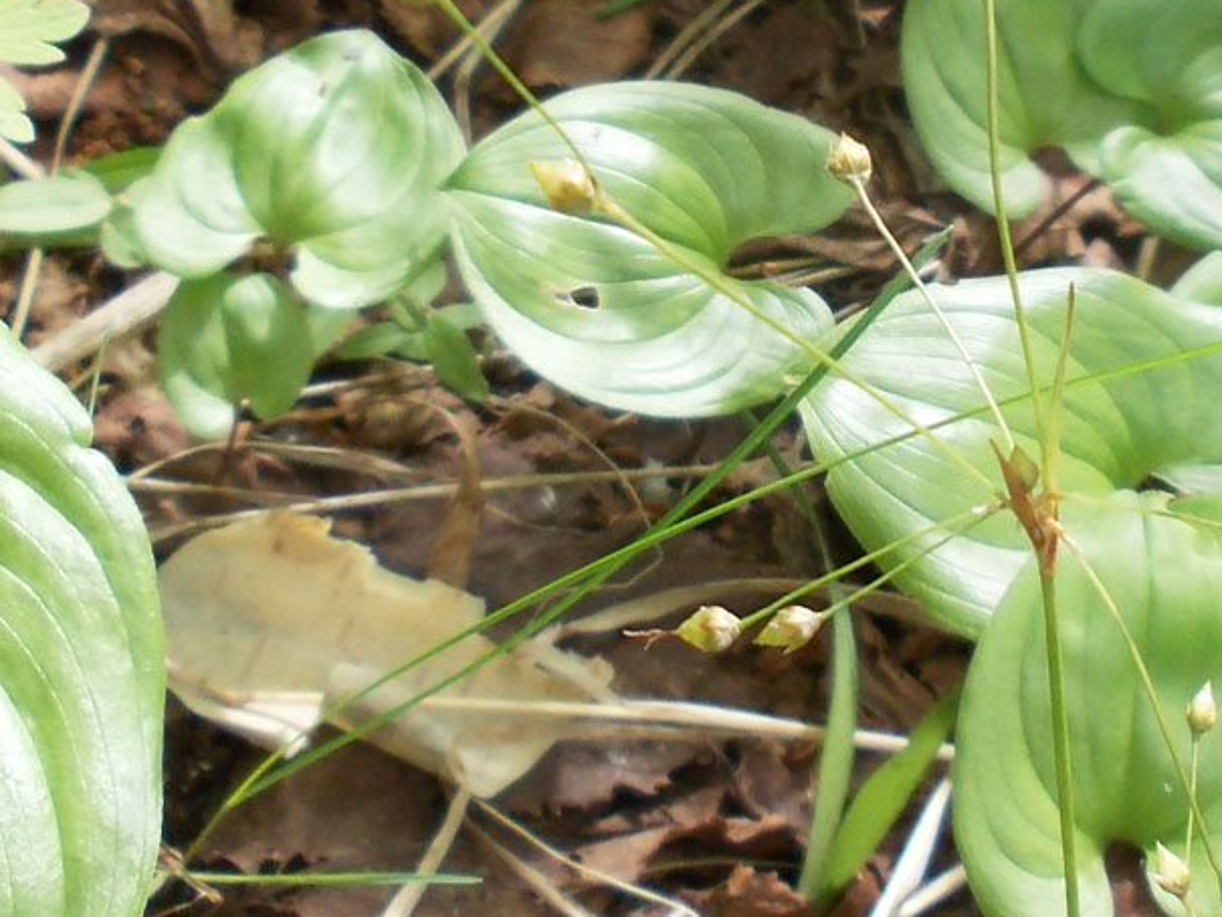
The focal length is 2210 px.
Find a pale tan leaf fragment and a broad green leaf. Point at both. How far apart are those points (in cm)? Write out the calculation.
Pale tan leaf fragment: at (358, 653), depth ≈ 22.3 cm
Broad green leaf: at (1107, 427), depth ≈ 21.2 cm
Gap across the image ≈ 7.7 cm
Depth gap = 22.3 − 21.2 = 1.1 cm
Straight-line distance = √(gap across the image² + depth gap²) = √(7.7² + 1.1²) = 7.8 cm
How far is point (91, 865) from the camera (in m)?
0.175
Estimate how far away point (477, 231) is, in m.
0.208
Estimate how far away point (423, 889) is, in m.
0.220
